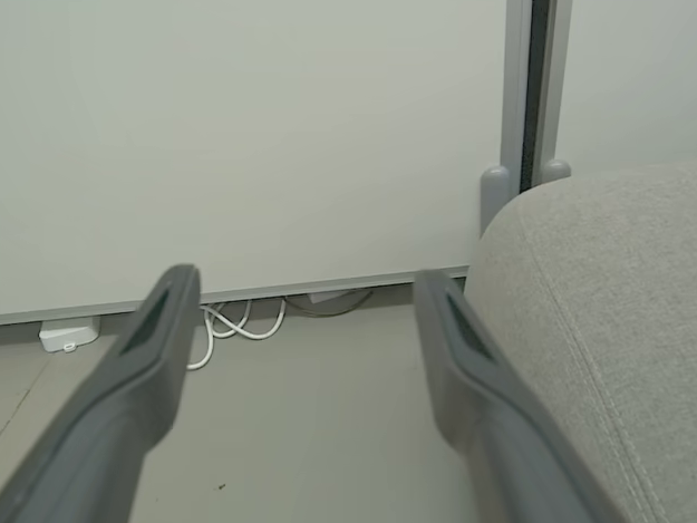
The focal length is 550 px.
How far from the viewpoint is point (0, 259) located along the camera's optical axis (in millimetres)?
803

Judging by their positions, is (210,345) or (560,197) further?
(210,345)

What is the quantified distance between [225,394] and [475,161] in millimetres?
480

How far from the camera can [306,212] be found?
2.567 feet

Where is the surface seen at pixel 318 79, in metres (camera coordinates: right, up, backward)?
(-0.039, 0.228, -0.678)

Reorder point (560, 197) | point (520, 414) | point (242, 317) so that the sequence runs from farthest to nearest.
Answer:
1. point (242, 317)
2. point (560, 197)
3. point (520, 414)

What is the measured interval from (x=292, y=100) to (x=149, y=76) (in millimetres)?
182

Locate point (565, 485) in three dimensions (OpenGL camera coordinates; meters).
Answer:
(0.026, -0.027, -0.066)

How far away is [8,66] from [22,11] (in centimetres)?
7.4

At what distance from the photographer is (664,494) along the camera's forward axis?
243 millimetres

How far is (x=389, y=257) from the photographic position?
83.1 cm

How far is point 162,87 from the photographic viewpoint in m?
0.674

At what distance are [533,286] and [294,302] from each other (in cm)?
58.0

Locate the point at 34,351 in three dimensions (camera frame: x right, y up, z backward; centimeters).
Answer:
(-54.0, -15.5, -89.5)

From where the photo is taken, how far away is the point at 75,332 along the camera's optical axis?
0.890 metres

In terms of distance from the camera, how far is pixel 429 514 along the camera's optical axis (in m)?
0.601

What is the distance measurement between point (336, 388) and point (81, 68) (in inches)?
21.18

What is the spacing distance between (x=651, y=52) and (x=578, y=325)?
1.650 feet

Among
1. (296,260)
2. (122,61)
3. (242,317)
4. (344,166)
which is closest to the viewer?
(122,61)

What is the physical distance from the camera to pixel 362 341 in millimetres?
847

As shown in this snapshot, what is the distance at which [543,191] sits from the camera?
49.4 cm

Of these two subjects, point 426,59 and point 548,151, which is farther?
point 548,151

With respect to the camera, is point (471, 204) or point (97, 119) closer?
point (97, 119)
